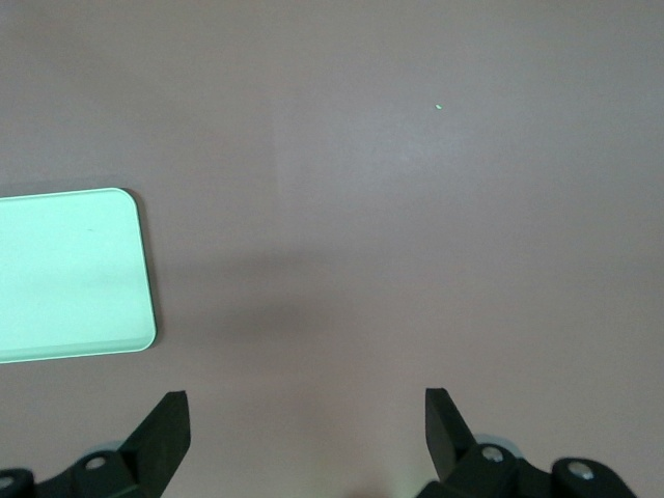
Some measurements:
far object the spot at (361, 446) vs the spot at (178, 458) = The spot at (361, 446)
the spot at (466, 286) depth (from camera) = 26 inches
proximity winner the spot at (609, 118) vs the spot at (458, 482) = The spot at (458, 482)
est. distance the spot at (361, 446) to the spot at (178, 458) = 25 inches
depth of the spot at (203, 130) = 24 inches
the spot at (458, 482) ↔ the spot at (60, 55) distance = 29 inches
